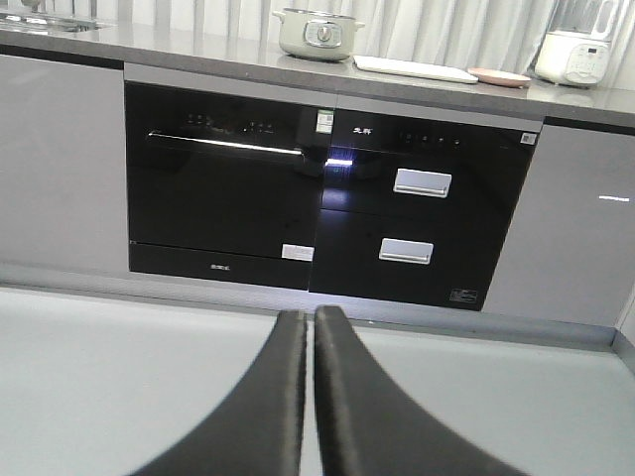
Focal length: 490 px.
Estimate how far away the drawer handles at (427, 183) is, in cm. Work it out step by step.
Real size: about 16.5 cm
Edge pixels: (395, 179), (449, 186)
Size in the image = sqrt((449 - 395)^2 + (186 - 179)^2) = 54 px
Distance = focal length * real size / size in the image = 490 * 16.5 / 54 = 149.7 cm
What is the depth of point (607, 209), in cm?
149.9
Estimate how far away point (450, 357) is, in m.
1.59
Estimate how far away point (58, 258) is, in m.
1.58
